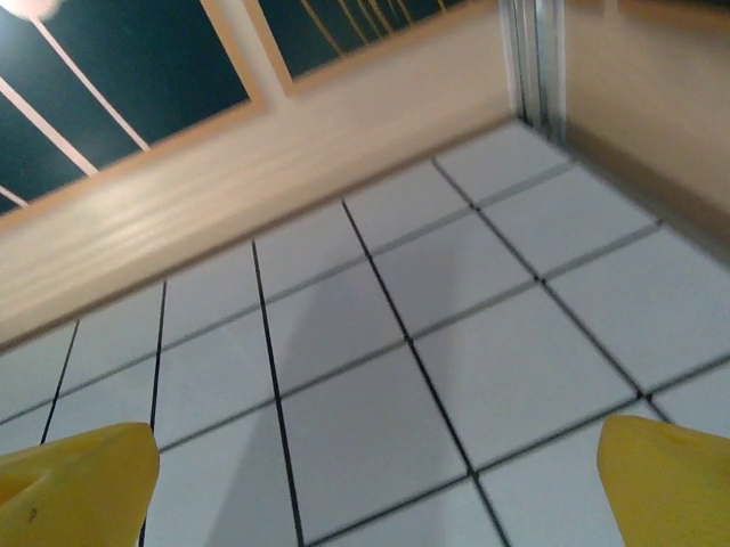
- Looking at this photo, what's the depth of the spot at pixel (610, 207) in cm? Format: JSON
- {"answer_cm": 33.7}
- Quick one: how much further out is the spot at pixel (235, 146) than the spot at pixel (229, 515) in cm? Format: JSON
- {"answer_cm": 17.3}
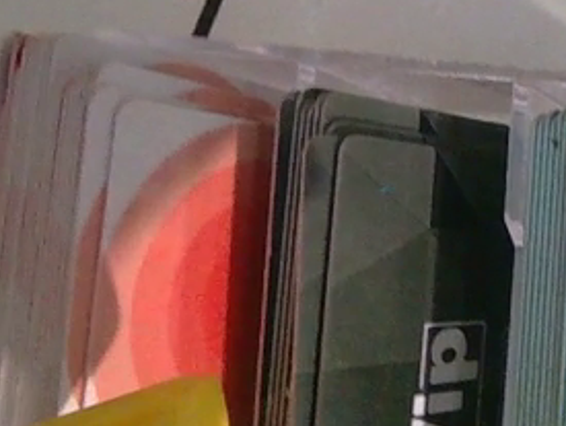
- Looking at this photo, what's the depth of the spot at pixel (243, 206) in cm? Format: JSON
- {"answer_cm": 12.1}
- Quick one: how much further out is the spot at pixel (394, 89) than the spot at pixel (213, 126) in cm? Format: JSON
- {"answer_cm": 5.8}
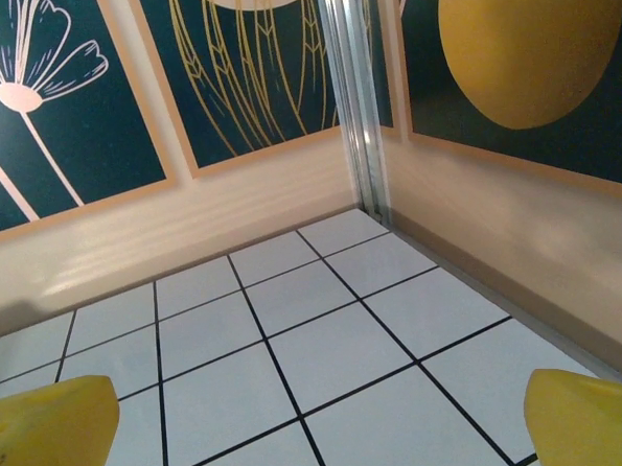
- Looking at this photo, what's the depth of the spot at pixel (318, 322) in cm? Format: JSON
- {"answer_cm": 39.1}
